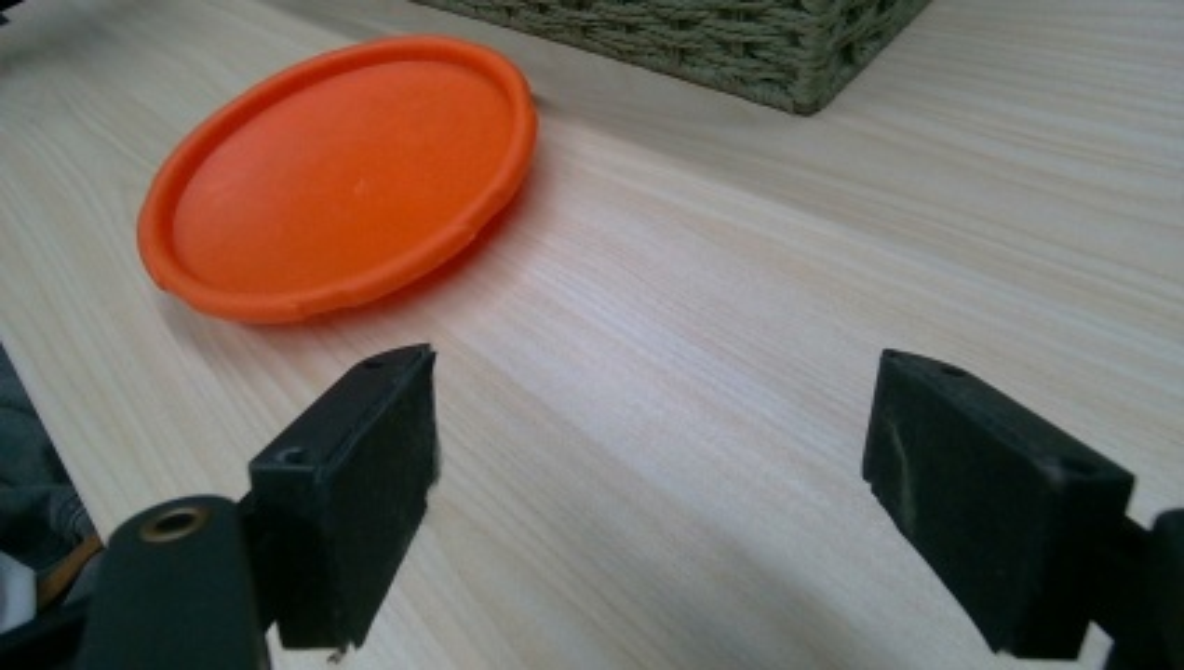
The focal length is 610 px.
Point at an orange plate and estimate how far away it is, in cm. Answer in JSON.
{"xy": [347, 174], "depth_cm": 23.9}
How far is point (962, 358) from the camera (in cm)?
15.4
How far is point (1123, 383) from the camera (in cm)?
14.2
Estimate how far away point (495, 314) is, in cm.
19.2
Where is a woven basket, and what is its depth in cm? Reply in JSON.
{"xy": [777, 51], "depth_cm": 20.9}
